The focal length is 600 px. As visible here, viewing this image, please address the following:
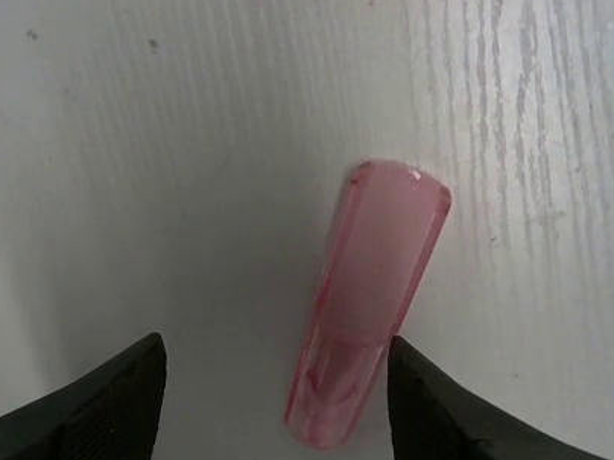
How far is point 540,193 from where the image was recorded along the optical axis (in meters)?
0.161

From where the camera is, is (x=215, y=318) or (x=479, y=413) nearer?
(x=479, y=413)

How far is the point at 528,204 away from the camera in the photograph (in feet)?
0.532

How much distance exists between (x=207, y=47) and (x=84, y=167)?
49 millimetres

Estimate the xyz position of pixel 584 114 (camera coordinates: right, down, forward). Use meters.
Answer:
(0.072, -0.030, 0.157)

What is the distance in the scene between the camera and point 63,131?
0.565ft

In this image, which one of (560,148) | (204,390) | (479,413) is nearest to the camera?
(479,413)

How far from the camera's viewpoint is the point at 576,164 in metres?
0.159

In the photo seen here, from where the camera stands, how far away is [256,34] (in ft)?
0.534

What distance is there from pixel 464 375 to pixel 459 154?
0.064 metres

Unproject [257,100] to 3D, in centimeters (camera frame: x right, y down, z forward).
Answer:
(-1.3, -3.5, 16.5)

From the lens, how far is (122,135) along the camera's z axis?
0.171m

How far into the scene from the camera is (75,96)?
0.170 m

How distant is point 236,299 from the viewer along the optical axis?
17.5 centimetres

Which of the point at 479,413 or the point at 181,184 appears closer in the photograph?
the point at 479,413

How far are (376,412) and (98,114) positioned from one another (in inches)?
4.66

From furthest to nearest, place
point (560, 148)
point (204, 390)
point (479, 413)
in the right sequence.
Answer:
point (204, 390) > point (560, 148) > point (479, 413)

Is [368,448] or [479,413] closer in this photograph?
[479,413]

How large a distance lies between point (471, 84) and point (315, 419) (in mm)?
102

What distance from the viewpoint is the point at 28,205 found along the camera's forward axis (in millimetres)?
177

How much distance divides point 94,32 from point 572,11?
0.125 m

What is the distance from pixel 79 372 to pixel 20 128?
76 mm

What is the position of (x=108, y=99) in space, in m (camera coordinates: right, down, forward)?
(-0.056, -0.036, 0.169)
